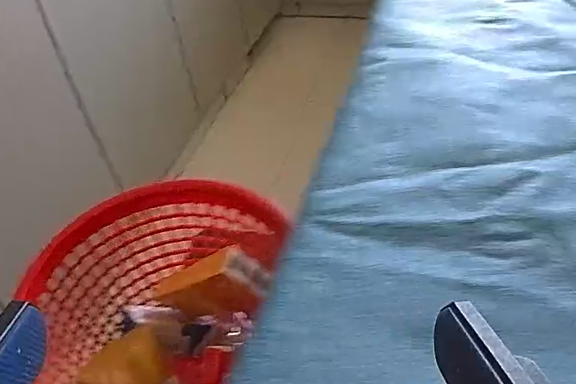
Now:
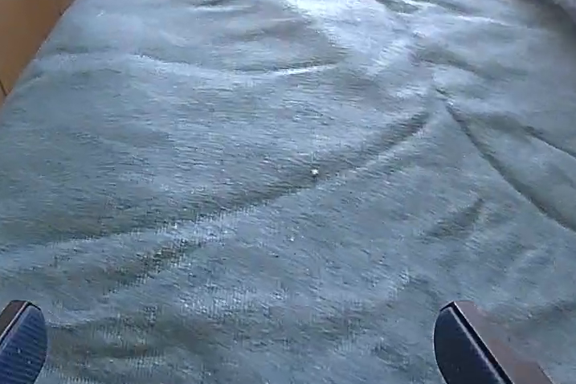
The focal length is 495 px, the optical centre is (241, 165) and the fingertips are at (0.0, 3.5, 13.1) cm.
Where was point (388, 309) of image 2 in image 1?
out of view
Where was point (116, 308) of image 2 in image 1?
[496, 209]
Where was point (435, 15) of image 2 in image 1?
out of view
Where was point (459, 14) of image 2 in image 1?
out of view
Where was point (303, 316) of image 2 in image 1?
out of view
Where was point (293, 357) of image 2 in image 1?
out of view
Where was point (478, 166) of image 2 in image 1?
out of view
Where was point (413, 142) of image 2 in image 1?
out of view
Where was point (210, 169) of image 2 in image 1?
[532, 129]
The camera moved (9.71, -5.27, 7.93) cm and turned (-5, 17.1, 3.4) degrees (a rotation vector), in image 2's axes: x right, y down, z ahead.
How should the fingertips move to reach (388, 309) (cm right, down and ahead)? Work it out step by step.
In image 1: out of view, so can't triangulate
Depth ≈ 16.3 cm
Right of the camera ≈ 5.2 cm
Down from the camera ≈ 5.0 cm
From the fingertips = (right, down, depth) − fingertips = (5.2, 5.0, 16.3) − (0.0, 3.5, 13.1) = (5.2, 1.5, 3.2) cm
Between the fingers? no
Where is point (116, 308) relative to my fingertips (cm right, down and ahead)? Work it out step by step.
In image 1: (496, 209)
Lens distortion: too large to triangulate
Depth ≈ 16.1 cm
Right of the camera ≈ -4.3 cm
Down from the camera ≈ 4.9 cm
From the fingertips = (right, down, depth) − fingertips = (-4.3, 4.9, 16.1) − (0.0, 3.5, 13.1) = (-4.3, 1.4, 3.0) cm
Between the fingers? no
